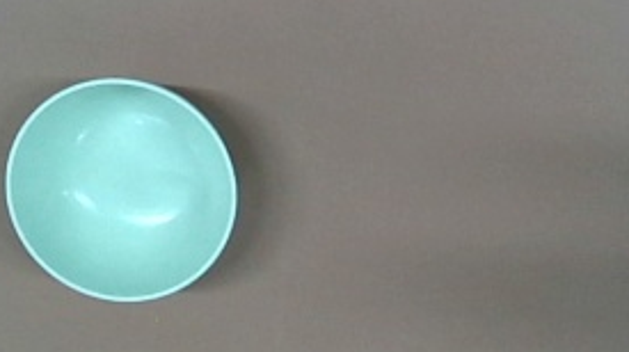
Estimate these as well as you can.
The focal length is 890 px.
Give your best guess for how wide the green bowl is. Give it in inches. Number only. 5.4
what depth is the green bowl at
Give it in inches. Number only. 22.1
